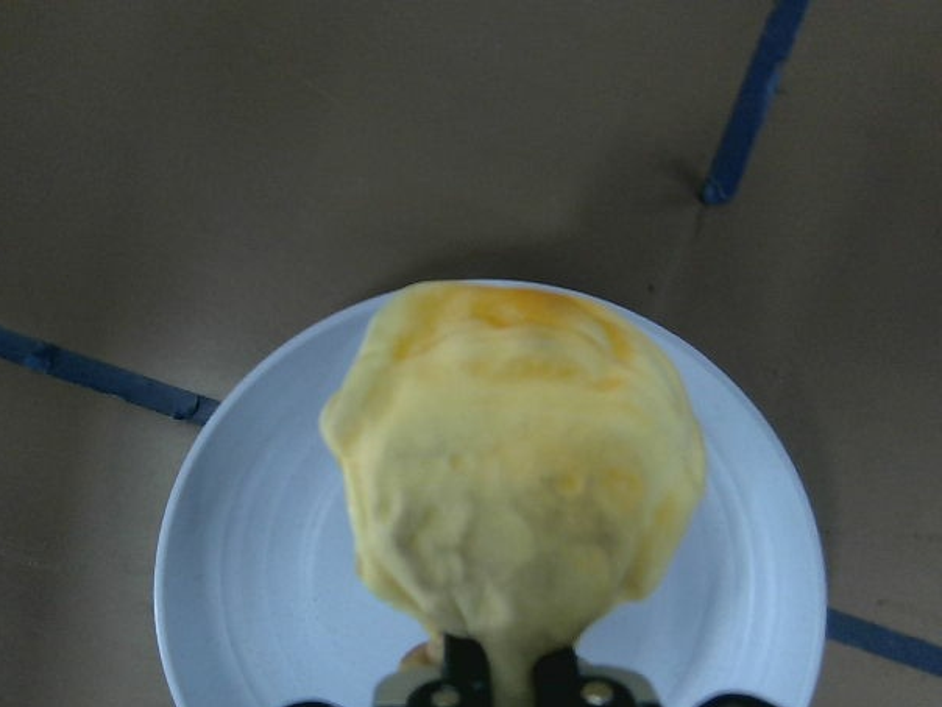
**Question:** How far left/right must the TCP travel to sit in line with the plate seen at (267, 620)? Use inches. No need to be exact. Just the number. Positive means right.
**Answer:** -3

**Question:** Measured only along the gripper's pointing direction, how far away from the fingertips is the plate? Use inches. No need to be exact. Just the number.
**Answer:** 3

